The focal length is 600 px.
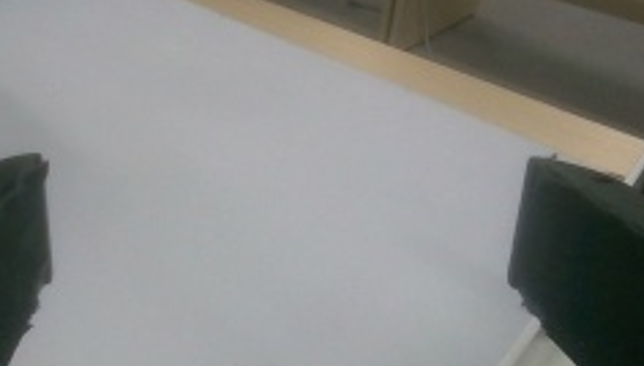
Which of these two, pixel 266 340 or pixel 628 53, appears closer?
pixel 266 340

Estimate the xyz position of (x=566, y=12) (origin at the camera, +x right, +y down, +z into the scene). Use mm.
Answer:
(686, -491, 1795)

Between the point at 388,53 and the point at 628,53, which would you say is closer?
the point at 388,53

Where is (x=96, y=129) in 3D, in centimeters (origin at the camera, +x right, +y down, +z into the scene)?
(-15.3, -3.6, 38.4)

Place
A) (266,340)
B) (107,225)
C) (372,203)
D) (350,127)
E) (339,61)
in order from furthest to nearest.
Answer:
(339,61)
(350,127)
(372,203)
(107,225)
(266,340)

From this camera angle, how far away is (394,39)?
75.14 inches

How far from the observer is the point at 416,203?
36.4 cm

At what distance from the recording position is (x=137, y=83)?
436mm

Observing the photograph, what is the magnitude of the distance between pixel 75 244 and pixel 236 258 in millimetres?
86

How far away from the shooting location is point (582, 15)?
5.793 feet

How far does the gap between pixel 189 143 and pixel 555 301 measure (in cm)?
31.6

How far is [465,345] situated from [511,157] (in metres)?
0.166

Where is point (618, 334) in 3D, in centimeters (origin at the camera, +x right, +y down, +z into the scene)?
(3.7, 1.9, 8.4)

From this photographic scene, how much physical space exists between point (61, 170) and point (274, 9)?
339 mm

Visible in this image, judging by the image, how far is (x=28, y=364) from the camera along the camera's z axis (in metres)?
0.244

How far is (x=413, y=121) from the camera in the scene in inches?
17.10

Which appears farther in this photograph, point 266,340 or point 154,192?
point 154,192

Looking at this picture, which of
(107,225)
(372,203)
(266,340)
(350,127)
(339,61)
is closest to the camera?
(266,340)

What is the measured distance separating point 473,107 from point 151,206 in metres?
0.282

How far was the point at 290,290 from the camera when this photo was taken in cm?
29.8

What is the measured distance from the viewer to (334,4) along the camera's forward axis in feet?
7.048

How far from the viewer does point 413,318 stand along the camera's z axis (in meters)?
0.294

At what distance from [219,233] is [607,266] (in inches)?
10.03
